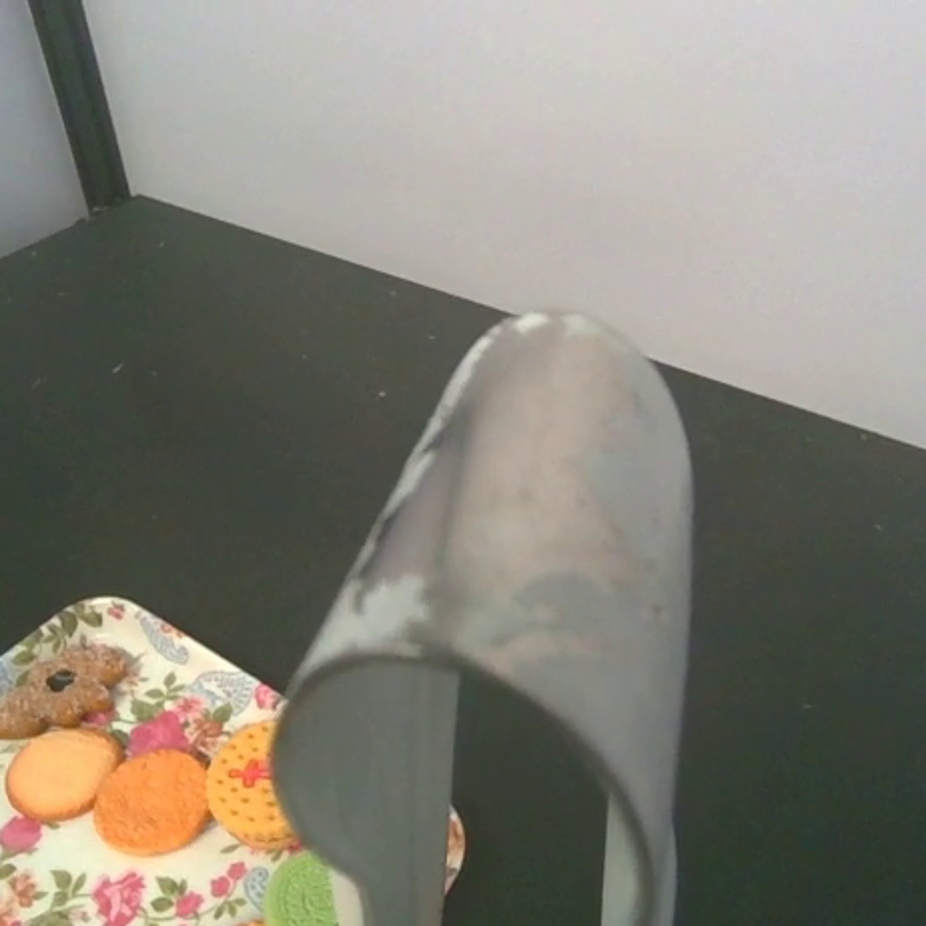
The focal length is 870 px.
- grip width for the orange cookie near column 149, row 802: 40 millimeters
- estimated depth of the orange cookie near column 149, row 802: 321 millimeters
